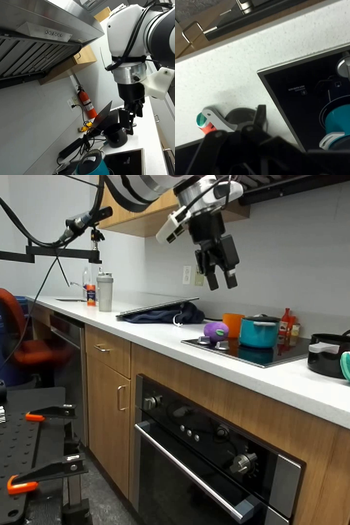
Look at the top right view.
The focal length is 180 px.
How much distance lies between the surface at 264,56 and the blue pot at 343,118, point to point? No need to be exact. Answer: 189 mm
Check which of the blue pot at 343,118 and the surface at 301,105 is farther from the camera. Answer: the surface at 301,105
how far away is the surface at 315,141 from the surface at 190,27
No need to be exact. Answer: 583 mm
